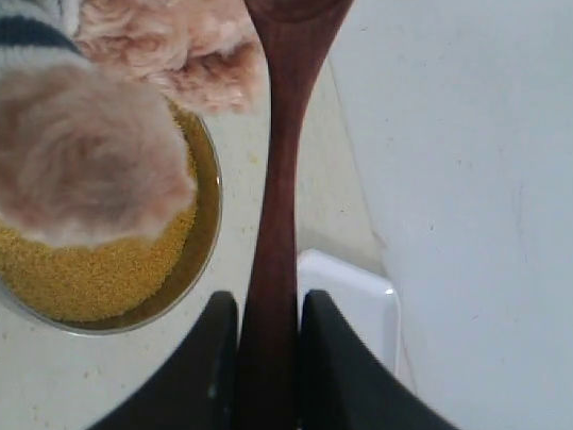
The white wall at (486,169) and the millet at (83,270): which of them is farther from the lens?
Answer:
The white wall
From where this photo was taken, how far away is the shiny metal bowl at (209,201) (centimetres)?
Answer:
31 centimetres
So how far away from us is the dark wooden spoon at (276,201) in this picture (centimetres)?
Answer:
10 centimetres
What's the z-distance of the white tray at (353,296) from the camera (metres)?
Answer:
0.52 metres
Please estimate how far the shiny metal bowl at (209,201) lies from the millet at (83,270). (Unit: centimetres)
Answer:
8 centimetres
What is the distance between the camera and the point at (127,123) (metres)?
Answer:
0.12 metres
